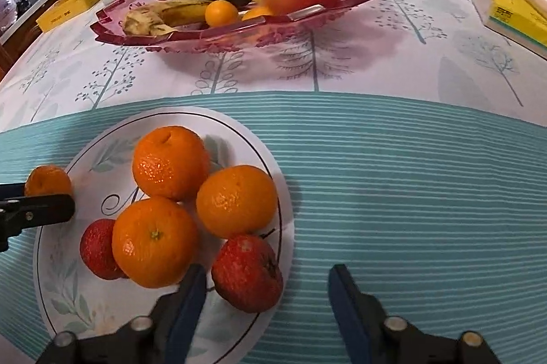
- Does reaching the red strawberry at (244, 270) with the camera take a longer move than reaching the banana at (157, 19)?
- no
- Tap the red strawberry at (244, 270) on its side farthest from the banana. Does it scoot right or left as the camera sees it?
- left
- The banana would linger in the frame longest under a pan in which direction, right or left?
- left
